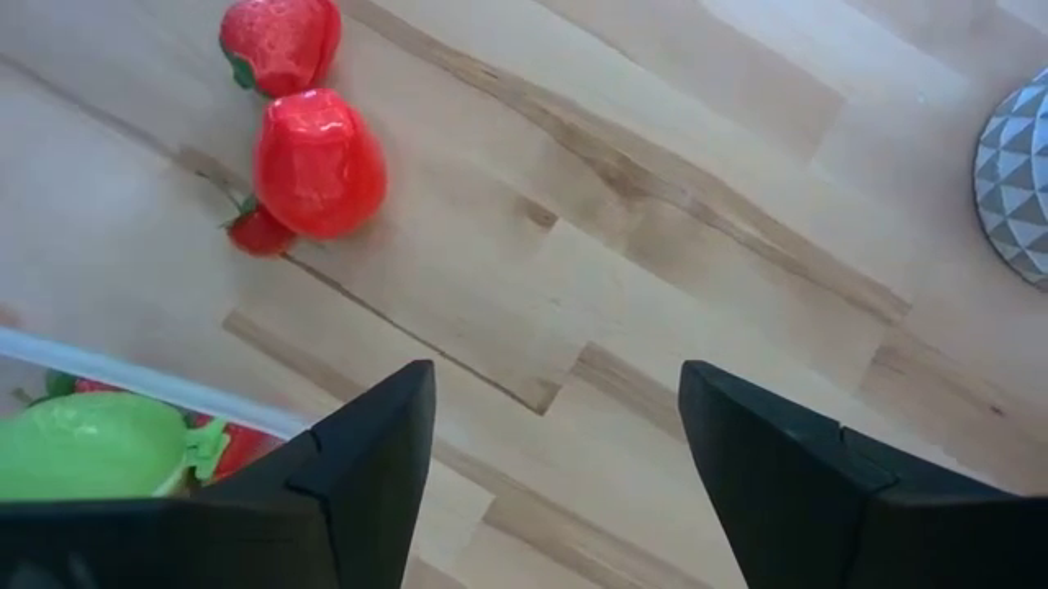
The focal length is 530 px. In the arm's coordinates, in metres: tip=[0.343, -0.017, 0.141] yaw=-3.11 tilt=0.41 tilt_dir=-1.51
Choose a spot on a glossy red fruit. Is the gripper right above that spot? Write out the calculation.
Glossy red fruit: pixel (282, 33)
Going straight down, the gripper lands at: (547, 347)
Error right in the image: about -0.116 m
Error up in the image: about 0.136 m
Image right, in the arm's axes = (cos(yaw), sin(yaw)) = (cos(-3.11), sin(-3.11)) = (-1.000, -0.032)
Image up, in the arm's axes = (-sin(yaw), cos(yaw)) = (0.032, -1.000)
Move = error right * image right + error up * image up = -0.116 * (-1.000, -0.032) + 0.136 * (0.032, -1.000) = (0.120, -0.132) m
New position = tip + move = (0.343, -0.017) + (0.120, -0.132) = (0.463, -0.149) m
Distance to move = sqrt(0.120^2 + (-0.132)^2) = 0.178 m
Lined up (within 0.02 m)? 0.178 >= 0.02, so no
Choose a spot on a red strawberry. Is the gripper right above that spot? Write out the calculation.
Red strawberry: pixel (256, 231)
Going straight down, the gripper lands at: (547, 347)
Error right in the image: about -0.133 m
Error up in the image: about 0.052 m
Image right, in the arm's axes = (cos(yaw), sin(yaw)) = (cos(-3.11), sin(-3.11)) = (-1.000, -0.032)
Image up, in the arm's axes = (-sin(yaw), cos(yaw)) = (0.032, -1.000)
Move = error right * image right + error up * image up = -0.133 * (-1.000, -0.032) + 0.052 * (0.032, -1.000) = (0.135, -0.048) m
New position = tip + move = (0.343, -0.017) + (0.135, -0.048) = (0.478, -0.065) m
Distance to move = sqrt(0.135^2 + (-0.048)^2) = 0.143 m
Lined up (within 0.02 m)? 0.143 >= 0.02, so no
